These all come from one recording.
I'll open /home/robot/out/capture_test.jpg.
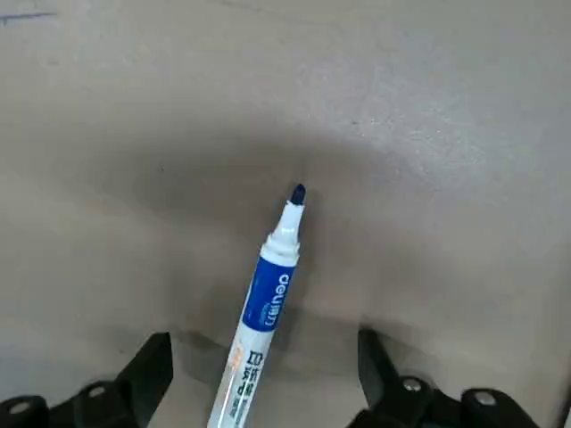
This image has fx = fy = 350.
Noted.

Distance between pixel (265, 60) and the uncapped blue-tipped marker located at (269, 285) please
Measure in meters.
Between pixel (265, 60) and the uncapped blue-tipped marker located at (269, 285), the distance is 0.084 m.
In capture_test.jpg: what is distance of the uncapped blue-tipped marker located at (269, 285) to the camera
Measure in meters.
Looking through the camera, the uncapped blue-tipped marker located at (269, 285) is about 0.132 m away.
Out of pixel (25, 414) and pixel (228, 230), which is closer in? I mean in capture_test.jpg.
Of pixel (25, 414) and pixel (228, 230), nearest the camera position is pixel (25, 414).
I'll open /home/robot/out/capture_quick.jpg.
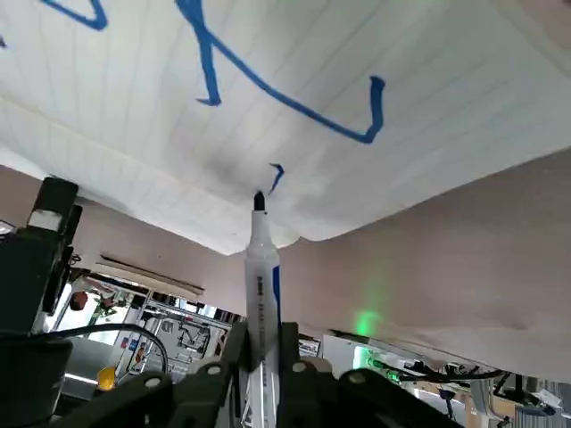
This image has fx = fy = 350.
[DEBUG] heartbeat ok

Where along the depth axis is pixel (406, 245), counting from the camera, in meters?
Pixel (406, 245) lies at roughly 0.184 m from the camera.
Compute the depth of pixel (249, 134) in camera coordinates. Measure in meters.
Measured from the camera, pixel (249, 134) is 0.113 m away.
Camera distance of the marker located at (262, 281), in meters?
Along the camera's viewing axis, the marker located at (262, 281) is 0.133 m out.
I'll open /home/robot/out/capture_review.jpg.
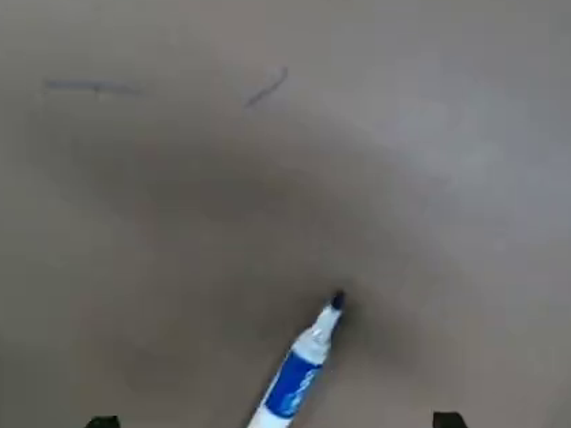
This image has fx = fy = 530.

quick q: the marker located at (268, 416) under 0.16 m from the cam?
no
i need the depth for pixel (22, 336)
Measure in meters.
Pixel (22, 336) has a depth from the camera of 0.244 m.
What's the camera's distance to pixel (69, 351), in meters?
Pixel (69, 351) has a depth from the camera of 0.242 m.
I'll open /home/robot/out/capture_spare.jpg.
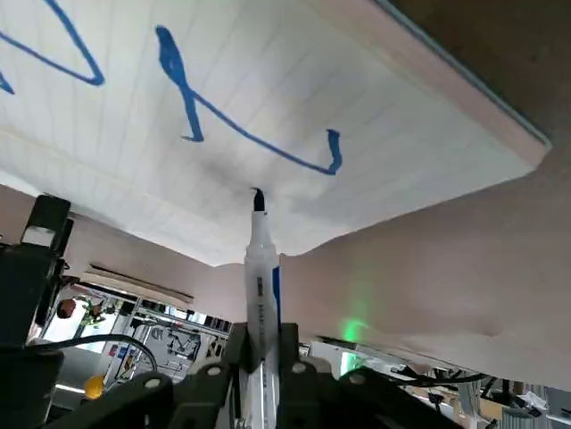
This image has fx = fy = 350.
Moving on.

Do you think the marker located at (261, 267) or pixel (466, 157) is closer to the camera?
The nearer to the camera, of the marker located at (261, 267) and pixel (466, 157), is pixel (466, 157).
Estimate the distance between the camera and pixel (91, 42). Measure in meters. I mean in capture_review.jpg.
The estimated depth of pixel (91, 42) from the camera is 0.225 m.
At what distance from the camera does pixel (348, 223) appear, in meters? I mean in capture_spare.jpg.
The picture puts pixel (348, 223) at a depth of 0.146 m.
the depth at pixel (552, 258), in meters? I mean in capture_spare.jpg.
Looking through the camera, pixel (552, 258) is about 0.139 m away.
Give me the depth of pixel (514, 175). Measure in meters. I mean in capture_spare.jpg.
The camera sees pixel (514, 175) at a depth of 0.093 m.
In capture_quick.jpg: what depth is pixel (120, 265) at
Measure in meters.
The scene depth at pixel (120, 265) is 0.726 m.
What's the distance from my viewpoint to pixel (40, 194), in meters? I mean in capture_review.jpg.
The picture puts pixel (40, 194) at a depth of 0.236 m.
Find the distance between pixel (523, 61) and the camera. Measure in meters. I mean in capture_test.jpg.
Measured from the camera, pixel (523, 61) is 0.119 m away.
